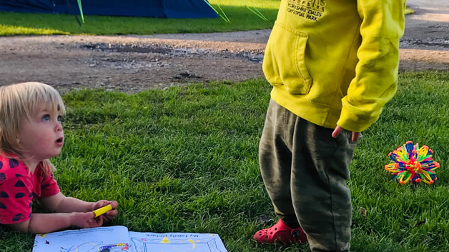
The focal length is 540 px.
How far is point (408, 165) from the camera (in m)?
2.88
